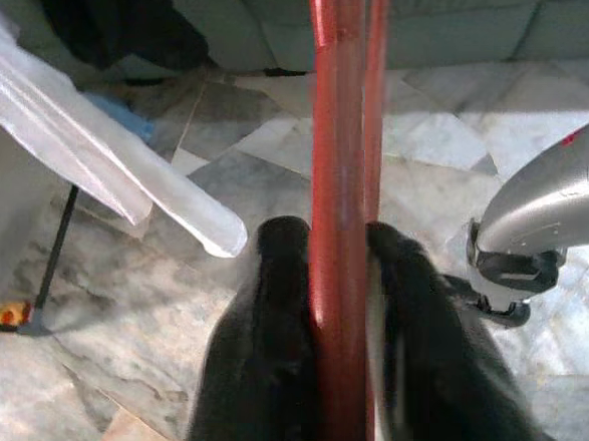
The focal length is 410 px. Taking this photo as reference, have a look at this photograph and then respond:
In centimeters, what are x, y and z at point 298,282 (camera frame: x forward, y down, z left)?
(7.1, 1.1, -0.1)

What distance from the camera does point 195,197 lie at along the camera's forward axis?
564 mm

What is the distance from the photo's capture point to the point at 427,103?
944 mm

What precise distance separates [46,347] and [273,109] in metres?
0.745

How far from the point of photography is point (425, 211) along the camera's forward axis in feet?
2.775

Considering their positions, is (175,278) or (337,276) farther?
(175,278)

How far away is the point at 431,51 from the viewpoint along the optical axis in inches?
35.33

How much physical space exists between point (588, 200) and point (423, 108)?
0.717 meters

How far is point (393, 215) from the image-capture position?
856mm

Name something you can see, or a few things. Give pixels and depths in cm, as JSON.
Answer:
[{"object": "red bar", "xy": [338, 164], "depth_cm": 7.1}]

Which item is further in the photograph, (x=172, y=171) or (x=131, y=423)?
(x=131, y=423)

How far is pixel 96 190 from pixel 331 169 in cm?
55.0

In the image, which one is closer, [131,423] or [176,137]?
[131,423]

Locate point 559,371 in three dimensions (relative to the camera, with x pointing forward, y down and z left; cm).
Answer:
(66.4, 24.9, -43.6)

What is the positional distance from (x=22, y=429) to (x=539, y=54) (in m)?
1.363

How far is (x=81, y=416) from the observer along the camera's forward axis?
0.840 metres

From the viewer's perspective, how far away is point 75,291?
0.937 meters

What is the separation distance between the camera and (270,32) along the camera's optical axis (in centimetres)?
86.9
